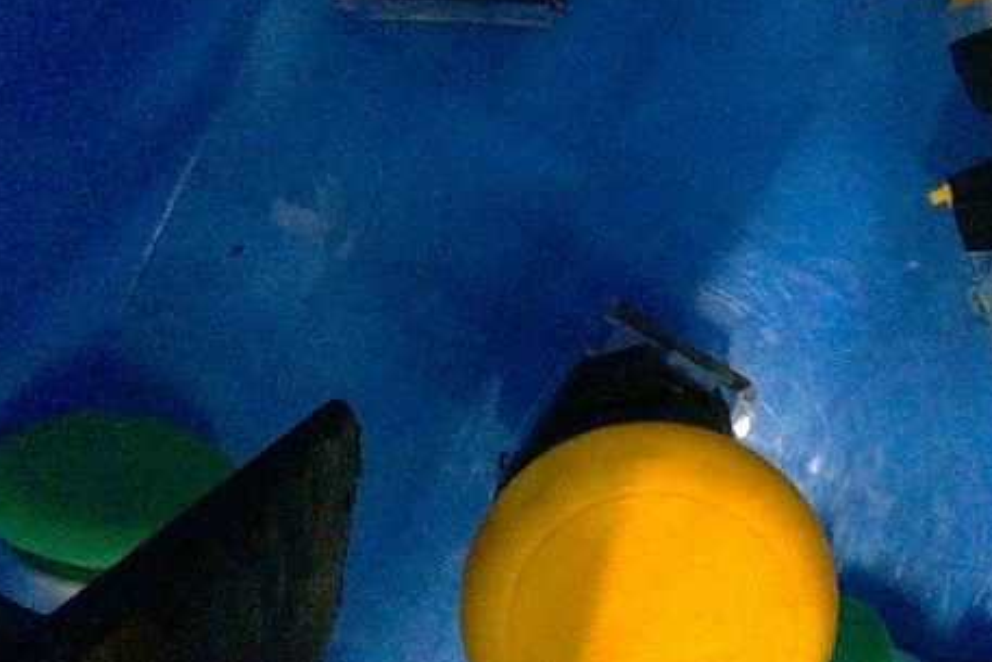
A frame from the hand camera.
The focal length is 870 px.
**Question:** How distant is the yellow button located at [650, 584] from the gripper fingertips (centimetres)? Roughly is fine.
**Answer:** Around 2 centimetres to the yellow button located at [650, 584].

